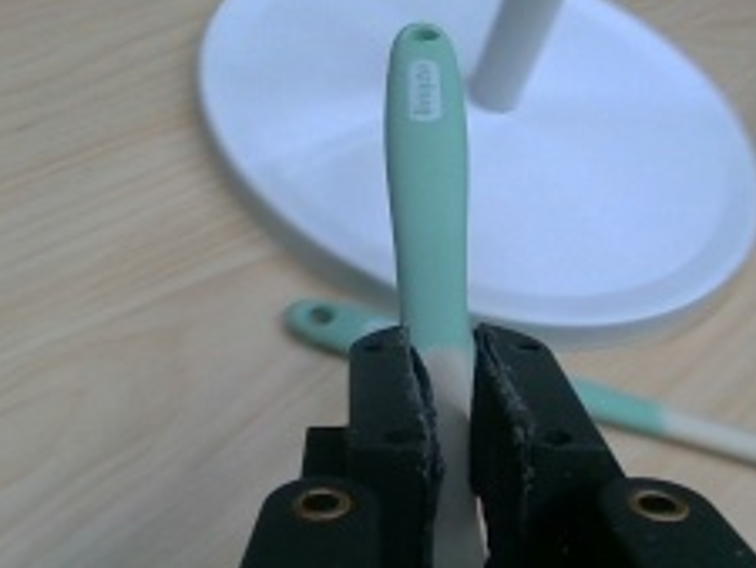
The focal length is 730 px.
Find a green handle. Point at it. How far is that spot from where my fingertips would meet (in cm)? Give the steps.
Where the fingertips would meet: pixel (442, 391), depth ≈ 11.4 cm
Green handle: pixel (425, 129), depth ≈ 11.4 cm
Ahead = object depth - fingertip depth = 11.4 - 11.4 = 0.0 cm
Right of the fingertips ≈ -0.3 cm
Down from the fingertips ≈ -4.1 cm
Distance = √(ahead² + right² + down²) = √(0.0² + (-0.3)² + (-4.1)²) = 4.1 cm
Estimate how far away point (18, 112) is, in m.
0.231
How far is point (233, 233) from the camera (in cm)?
21.9
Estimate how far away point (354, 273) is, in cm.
21.0
